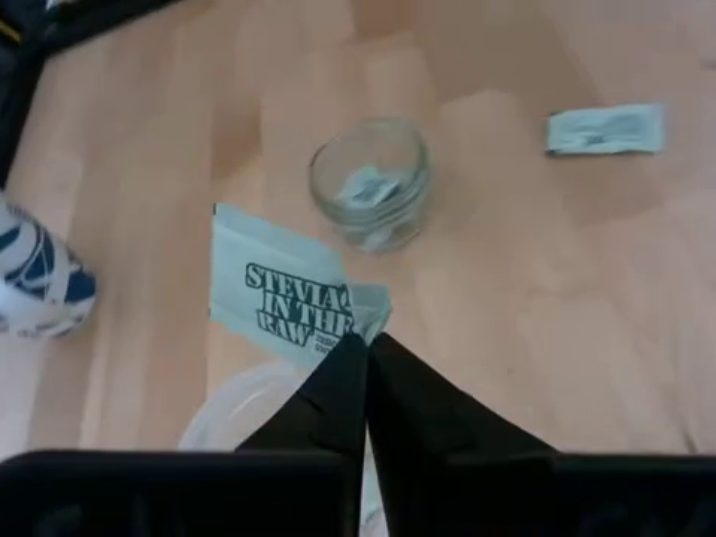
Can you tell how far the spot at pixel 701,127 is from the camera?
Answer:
The spot at pixel 701,127 appears at a camera distance of 0.29 m.
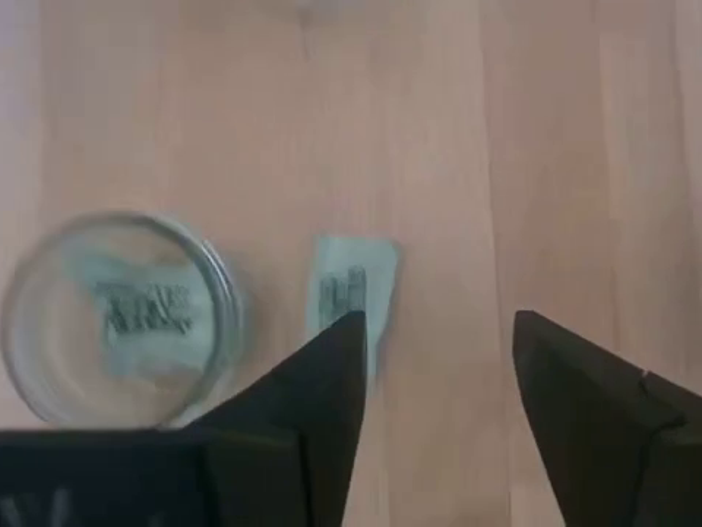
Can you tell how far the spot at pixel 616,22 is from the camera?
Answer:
The spot at pixel 616,22 appears at a camera distance of 0.19 m.
